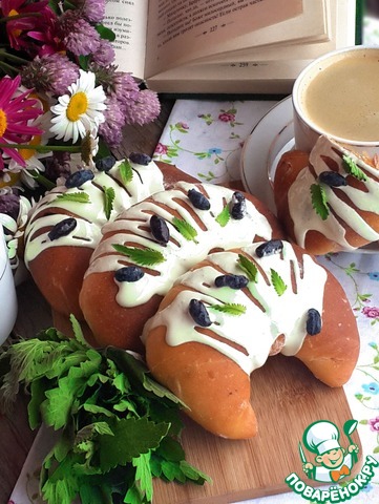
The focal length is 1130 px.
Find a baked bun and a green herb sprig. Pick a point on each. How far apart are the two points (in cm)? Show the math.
Baked bun: pixel (248, 331), depth ≈ 58.9 cm
Green herb sprig: pixel (141, 254), depth ≈ 61.5 cm
Offset across the image ≈ 6.9 cm
Depth offset = 61.5 − 58.9 = 2.6 cm
Straight-line distance = √(offset across the image² + depth offset²) = √(6.9² + 2.6²) = 7.4 cm
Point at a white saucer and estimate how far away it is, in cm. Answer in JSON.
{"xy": [267, 150], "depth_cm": 75.4}
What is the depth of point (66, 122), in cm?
71.0
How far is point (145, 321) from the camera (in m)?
0.616
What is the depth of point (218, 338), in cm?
58.6
